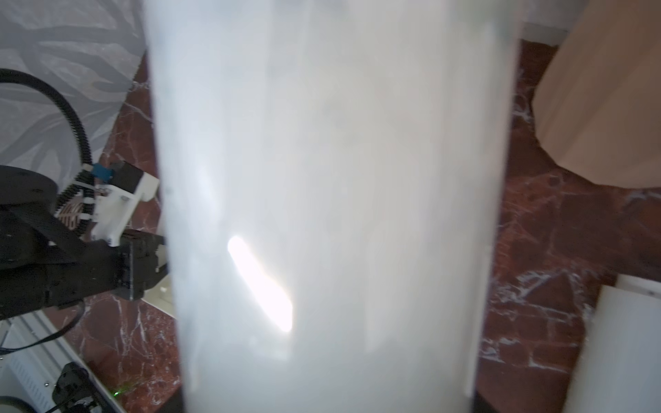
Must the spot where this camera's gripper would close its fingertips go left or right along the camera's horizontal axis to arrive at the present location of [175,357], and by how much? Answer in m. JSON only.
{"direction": "left", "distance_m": 0.235}

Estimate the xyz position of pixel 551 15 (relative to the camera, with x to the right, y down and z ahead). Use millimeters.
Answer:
(268, -210, 271)

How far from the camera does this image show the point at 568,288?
9.48 inches

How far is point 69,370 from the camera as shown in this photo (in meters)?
0.416

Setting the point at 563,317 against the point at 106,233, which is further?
the point at 106,233

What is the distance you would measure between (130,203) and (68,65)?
1.174 feet

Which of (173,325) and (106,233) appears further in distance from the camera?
(173,325)

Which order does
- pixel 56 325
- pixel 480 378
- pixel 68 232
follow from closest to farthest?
pixel 68 232 → pixel 480 378 → pixel 56 325

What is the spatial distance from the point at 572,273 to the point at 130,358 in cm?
63.1

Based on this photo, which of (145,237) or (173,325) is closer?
(145,237)

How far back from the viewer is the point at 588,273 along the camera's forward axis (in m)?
0.237

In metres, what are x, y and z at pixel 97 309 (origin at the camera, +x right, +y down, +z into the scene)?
(-0.415, 0.174, 0.426)

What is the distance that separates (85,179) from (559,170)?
0.532 m

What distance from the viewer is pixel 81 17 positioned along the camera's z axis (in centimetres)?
41.0

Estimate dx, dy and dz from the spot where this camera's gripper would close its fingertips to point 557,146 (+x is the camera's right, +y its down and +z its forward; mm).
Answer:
(233, -107, 135)

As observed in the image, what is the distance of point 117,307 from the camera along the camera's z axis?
0.413 metres

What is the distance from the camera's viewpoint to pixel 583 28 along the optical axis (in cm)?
17.9

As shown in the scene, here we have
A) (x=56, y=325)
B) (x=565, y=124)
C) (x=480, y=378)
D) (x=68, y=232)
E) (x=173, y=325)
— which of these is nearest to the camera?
(x=565, y=124)

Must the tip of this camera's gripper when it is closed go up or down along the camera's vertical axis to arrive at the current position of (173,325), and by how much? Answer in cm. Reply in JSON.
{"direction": "down", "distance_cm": 12.8}

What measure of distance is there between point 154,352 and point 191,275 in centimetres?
45.0

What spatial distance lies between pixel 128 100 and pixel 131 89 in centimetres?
2.1

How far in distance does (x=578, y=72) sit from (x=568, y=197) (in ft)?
0.428

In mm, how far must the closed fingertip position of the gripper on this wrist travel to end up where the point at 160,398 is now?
443

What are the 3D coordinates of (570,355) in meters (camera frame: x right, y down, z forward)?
(0.252, 0.140, 0.236)

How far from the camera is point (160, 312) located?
1.265 ft

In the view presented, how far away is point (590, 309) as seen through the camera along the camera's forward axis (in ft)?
0.770

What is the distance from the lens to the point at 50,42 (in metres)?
0.392
